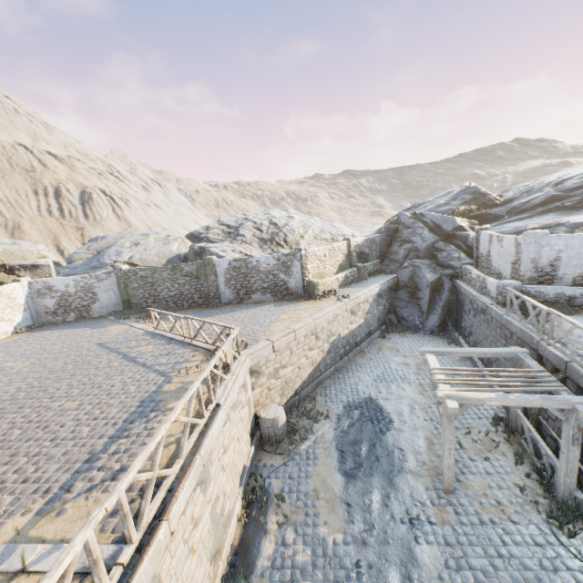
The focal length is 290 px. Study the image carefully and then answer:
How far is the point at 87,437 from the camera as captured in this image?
7.25 m

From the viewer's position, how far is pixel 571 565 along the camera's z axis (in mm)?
6359

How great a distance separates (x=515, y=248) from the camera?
13.5 metres

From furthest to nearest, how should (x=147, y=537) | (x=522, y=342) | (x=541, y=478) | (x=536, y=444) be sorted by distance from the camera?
(x=522, y=342), (x=536, y=444), (x=541, y=478), (x=147, y=537)

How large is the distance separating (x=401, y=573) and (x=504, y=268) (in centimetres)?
1393

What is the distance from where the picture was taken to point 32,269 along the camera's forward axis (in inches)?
787

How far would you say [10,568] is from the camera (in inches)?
170

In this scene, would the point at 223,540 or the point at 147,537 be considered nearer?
the point at 147,537

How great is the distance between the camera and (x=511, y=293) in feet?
37.7

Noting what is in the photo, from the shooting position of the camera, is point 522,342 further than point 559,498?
Yes

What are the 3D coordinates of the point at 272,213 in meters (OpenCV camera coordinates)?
(-2.03, -8.45, 31.62)

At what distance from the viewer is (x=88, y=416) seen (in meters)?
8.16

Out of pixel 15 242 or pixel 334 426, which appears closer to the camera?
pixel 334 426

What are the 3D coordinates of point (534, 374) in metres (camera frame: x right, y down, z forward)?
(6.77, 2.33, 8.13)

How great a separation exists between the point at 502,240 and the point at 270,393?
13781 mm

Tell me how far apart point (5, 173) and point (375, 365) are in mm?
57768

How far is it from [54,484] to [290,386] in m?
8.48

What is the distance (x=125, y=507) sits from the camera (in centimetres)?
423

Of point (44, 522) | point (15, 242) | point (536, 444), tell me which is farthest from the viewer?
point (15, 242)

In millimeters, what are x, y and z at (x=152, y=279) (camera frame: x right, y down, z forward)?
(-9300, -823, 19516)

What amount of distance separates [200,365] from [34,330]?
15.0 metres

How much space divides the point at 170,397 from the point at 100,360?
5.62 m

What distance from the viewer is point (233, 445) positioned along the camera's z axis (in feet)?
28.5
